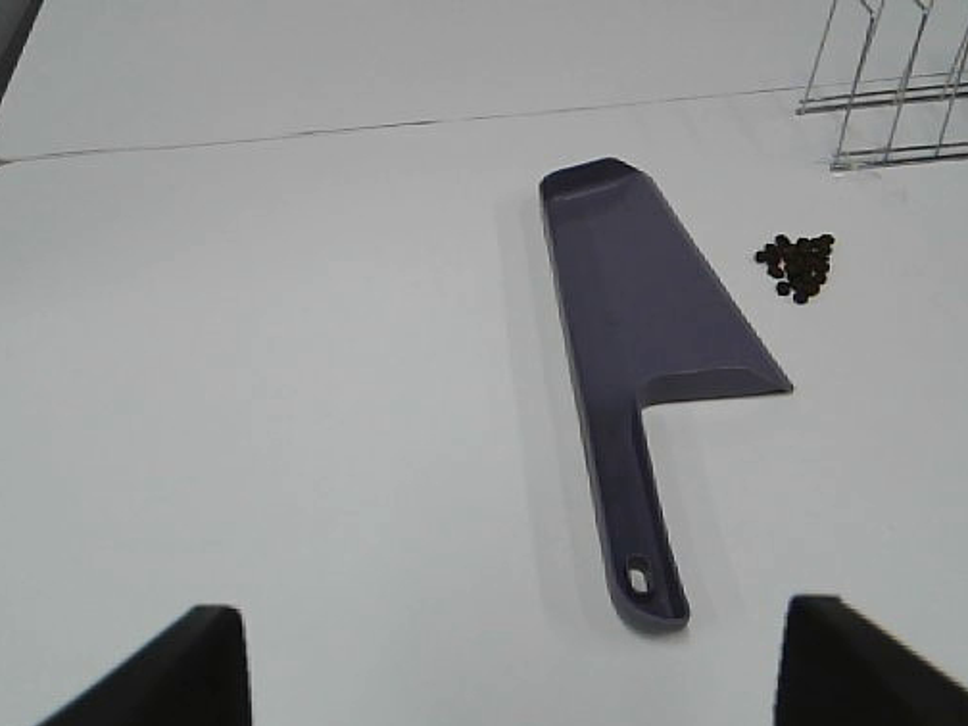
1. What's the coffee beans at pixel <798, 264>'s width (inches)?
1.4 inches wide.
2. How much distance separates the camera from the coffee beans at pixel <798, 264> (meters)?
Looks like 0.566 meters.
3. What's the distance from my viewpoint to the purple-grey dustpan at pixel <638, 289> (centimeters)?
55.1 centimeters or so.
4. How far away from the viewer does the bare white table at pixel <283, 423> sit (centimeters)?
I'd estimate 49.1 centimeters.
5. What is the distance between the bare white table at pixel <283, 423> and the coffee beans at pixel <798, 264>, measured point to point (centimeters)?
Close to 31.3 centimeters.
